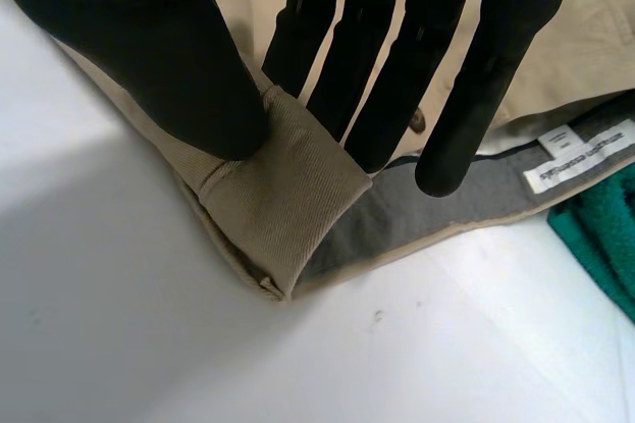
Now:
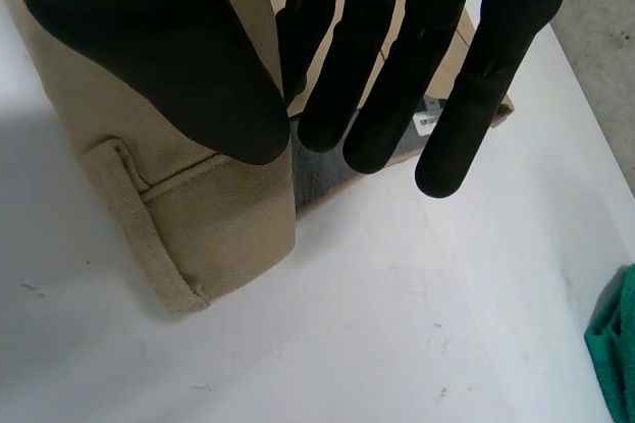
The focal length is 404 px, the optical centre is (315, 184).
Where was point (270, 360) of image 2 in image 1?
[10, 327]
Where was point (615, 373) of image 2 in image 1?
[593, 247]
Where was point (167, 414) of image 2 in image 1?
out of view
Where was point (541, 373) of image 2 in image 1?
[512, 268]
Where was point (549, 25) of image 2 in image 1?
out of view
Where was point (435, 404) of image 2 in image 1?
[370, 333]
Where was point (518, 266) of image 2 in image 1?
hidden
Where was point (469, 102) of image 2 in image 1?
on the gripper
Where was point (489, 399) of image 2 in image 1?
[453, 310]
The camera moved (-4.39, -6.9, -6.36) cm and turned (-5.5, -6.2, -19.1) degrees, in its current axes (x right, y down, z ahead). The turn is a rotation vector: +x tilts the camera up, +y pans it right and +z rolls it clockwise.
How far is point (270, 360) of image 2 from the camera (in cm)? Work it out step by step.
Match in image 1: (10, 327)
Lens distortion: small
Corrected for the turn = (10, 327) rotated by (5.5, 6.2, 19.1) degrees = (57, 187)
Parallax in x = 57 - 270 = -213 px
Pixels from centre = 57 - 315 = -258 px
Depth = (focal length × move right - pixels from centre × move ahead) / parallax = (404 × (-4.39) - (-258) × (-6.36)) / (-213) = (-1773.56 - 1640.88) / (-213) = -3414.44 / (-213) = 16.0 cm
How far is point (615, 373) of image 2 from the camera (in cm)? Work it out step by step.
Match in image 1: (593, 247)
Lens distortion: small
Corrected for the turn = (593, 247) rotated by (5.5, 6.2, 19.1) degrees = (622, 312)
Parallax in y = 312 - 373 = -61 px
Pixels from centre = 312 - 184 = 128 px
Depth = (focal length × move down - pixels from centre × move ahead) / parallax = (404 × (-6.9) - 128 × (-6.36)) / (-61) = (-2787.6 - (-814.08)) / (-61) = -1973.52 / (-61) = 32.4 cm
